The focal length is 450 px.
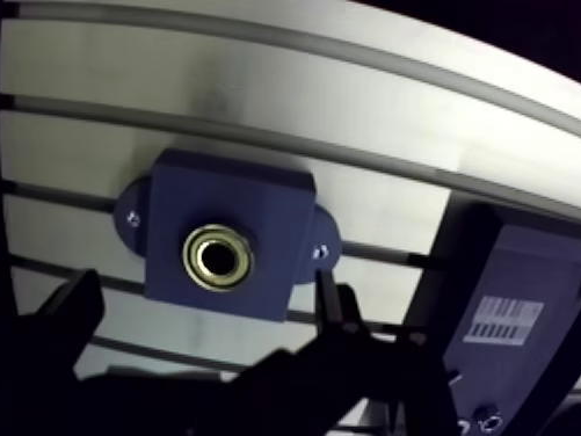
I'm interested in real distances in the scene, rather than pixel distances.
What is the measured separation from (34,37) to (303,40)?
137mm

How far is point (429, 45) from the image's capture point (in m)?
0.194

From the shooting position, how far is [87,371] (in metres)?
0.278

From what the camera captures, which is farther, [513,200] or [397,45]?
[513,200]

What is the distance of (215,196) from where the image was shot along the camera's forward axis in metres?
0.198

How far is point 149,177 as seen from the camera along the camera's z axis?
0.213 meters

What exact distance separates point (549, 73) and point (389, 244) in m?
0.130

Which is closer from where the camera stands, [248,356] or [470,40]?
[470,40]

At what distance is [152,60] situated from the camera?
0.639 ft

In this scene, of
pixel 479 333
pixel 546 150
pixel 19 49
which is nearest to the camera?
pixel 19 49

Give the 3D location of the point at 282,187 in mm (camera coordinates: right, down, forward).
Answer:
(-4, -14, 197)

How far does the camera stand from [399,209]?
9.06 inches

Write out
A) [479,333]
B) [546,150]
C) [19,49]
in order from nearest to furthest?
[19,49]
[546,150]
[479,333]

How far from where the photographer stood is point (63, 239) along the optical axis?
234 mm

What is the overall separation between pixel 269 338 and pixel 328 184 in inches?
4.07

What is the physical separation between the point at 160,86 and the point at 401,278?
0.166 m

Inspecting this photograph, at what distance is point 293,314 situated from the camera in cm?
26.4

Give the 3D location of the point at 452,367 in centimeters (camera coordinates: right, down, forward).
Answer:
(10.9, 9.9, 27.1)

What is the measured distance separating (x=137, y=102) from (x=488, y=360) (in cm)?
26.8

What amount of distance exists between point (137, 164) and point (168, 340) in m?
0.114

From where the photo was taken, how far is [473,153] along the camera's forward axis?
0.217 m

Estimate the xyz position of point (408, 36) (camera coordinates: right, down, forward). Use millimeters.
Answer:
(56, -86, 192)

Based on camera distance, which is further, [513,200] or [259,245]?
[513,200]
